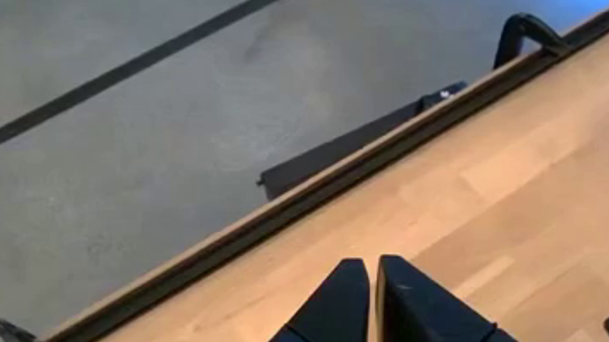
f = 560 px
the point at (315, 229)/the point at (202, 109) farther from lens: the point at (202, 109)
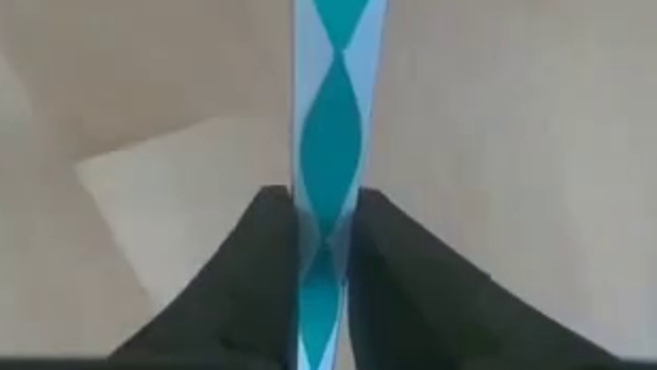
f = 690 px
the point at (466, 281)/the point at (52, 9) farther from lens: the point at (52, 9)
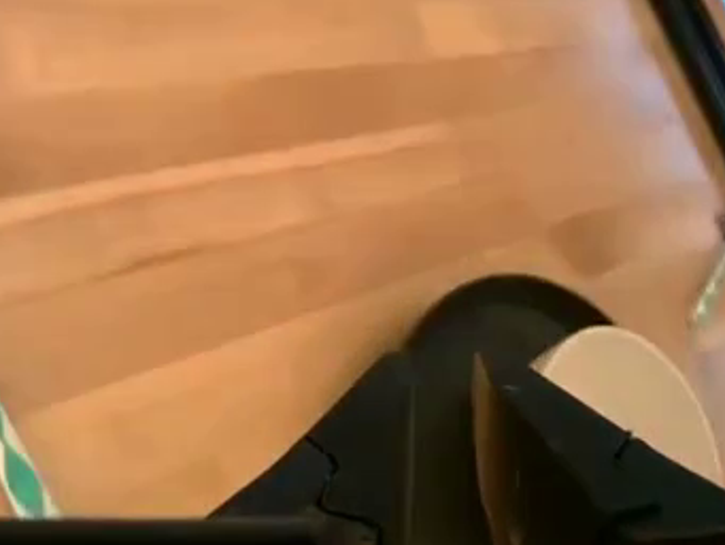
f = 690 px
the point at (13, 128)/the point at (498, 235) farther from lens: the point at (498, 235)
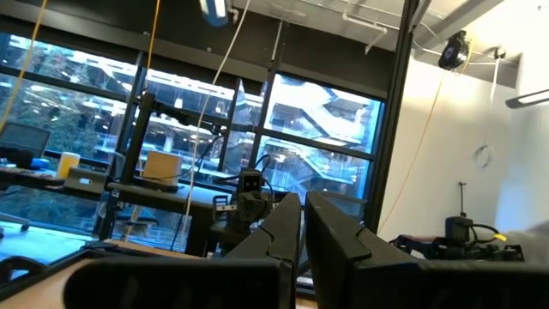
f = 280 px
the point at (53, 179)/the point at (488, 178) farther from lens: the point at (488, 178)
